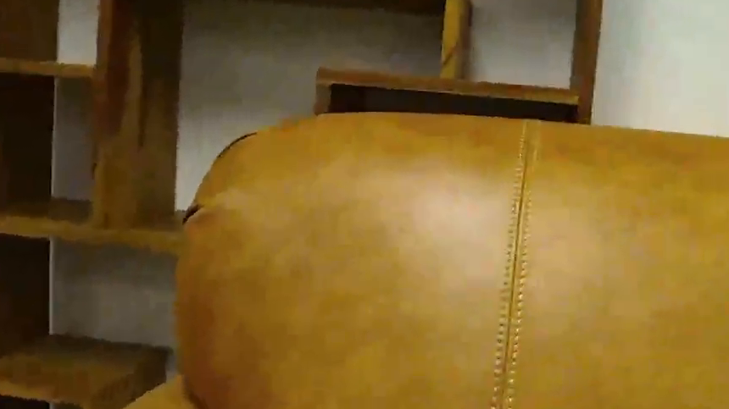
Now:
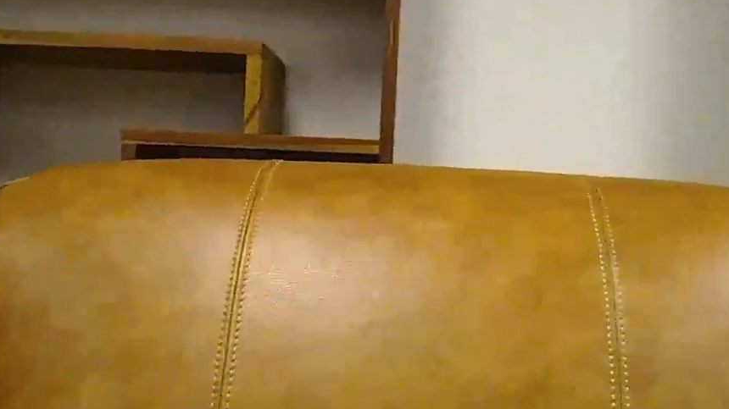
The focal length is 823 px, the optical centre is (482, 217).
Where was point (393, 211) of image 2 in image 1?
[678, 187]
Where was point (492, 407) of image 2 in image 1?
out of view
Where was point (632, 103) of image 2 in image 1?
out of view
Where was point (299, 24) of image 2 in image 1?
out of view
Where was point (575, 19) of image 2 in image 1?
out of view
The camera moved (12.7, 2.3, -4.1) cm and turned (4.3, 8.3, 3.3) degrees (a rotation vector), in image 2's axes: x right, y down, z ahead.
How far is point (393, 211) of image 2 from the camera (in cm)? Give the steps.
In image 1: (678, 187)
Lens distortion: small
With the camera's turn undone = (678, 187) rotated by (-4.3, -8.3, -3.3) degrees = (555, 241)
Shift in x = 555 - 393 = 162 px
Pixels from centre = 555 - 482 = 73 px
Depth = (focal length * move right - pixels from centre * move ahead) / shift = (823 * 12.7 - 73 * (-4.1)) / 162 = (10452.1 - (-299.3)) / 162 = 10751.4 / 162 = 66.4 cm
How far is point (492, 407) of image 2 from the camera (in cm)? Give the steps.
In image 1: out of view, so can't triangulate
Depth by eye ~ 57.8 cm
